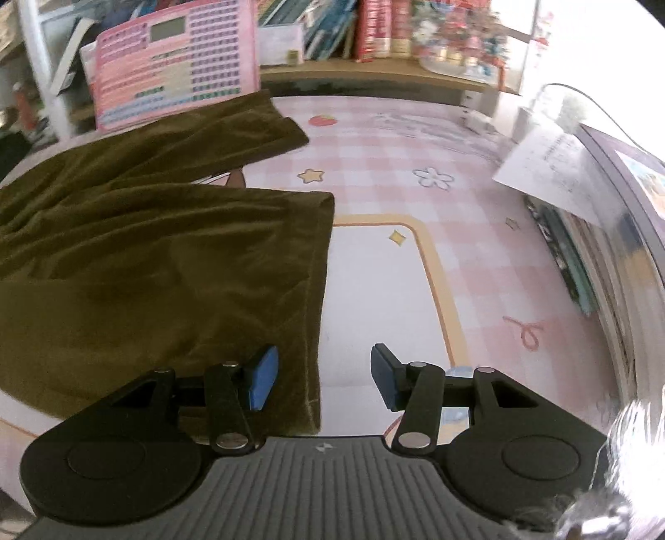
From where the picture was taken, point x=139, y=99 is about 0.40 meters away.
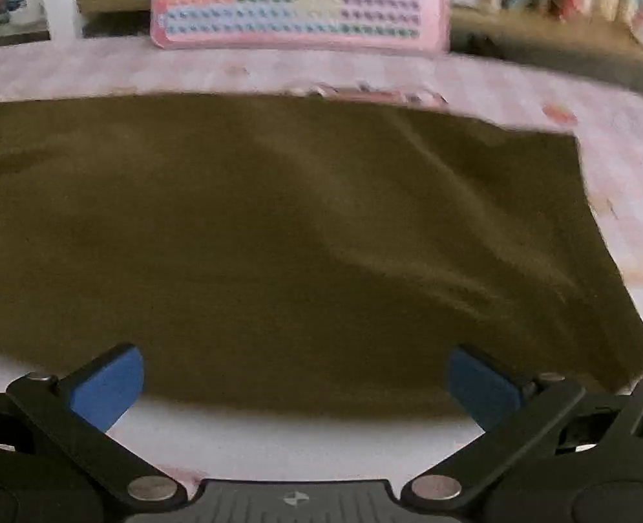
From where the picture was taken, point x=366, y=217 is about 0.25 meters away.
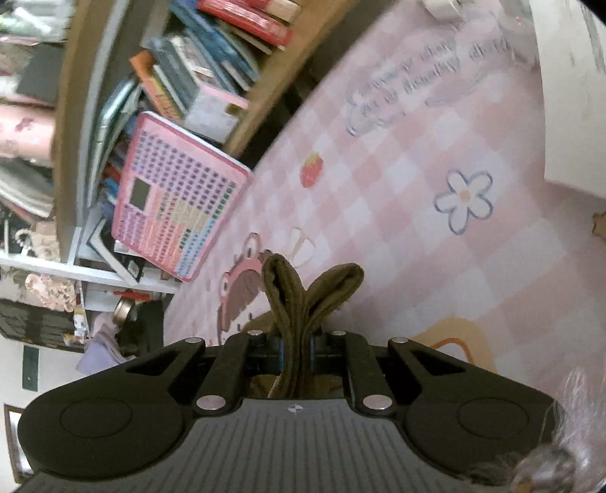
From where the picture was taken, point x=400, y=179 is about 0.20 meters away.
